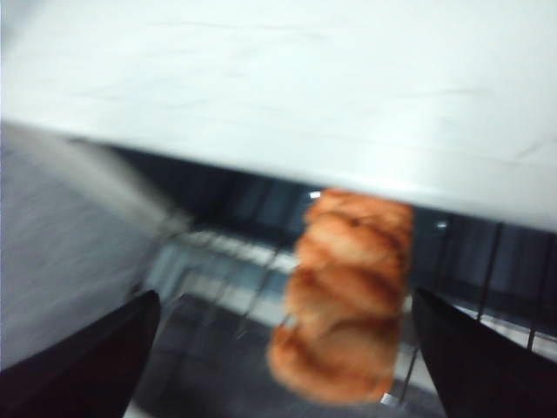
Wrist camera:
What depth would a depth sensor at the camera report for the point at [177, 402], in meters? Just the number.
0.297
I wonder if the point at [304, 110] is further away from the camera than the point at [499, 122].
Yep.
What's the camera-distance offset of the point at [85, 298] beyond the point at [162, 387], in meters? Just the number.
0.066
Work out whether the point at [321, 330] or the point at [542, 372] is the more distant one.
point at [321, 330]
